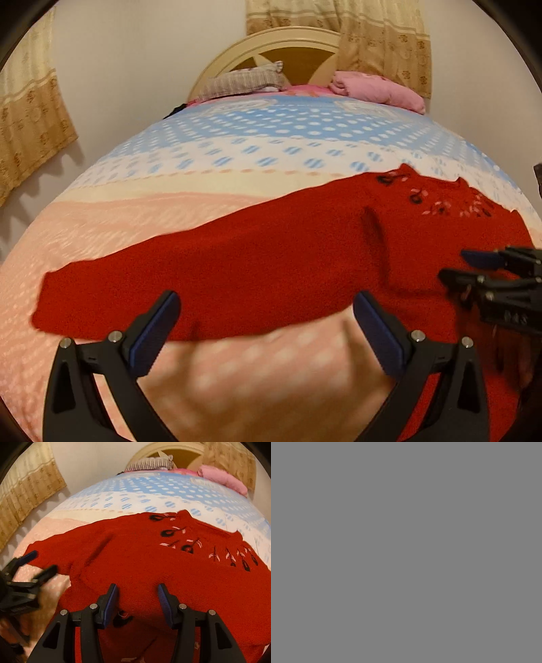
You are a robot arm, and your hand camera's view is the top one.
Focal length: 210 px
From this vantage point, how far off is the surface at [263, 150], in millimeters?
350 millimeters

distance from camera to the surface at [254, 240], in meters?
0.19 meters

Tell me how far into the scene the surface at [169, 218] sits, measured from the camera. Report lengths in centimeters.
24 centimeters

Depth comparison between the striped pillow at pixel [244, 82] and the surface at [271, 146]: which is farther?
the striped pillow at pixel [244, 82]

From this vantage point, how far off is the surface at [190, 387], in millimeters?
103 millimeters

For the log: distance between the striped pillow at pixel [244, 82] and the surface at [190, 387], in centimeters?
152 centimeters

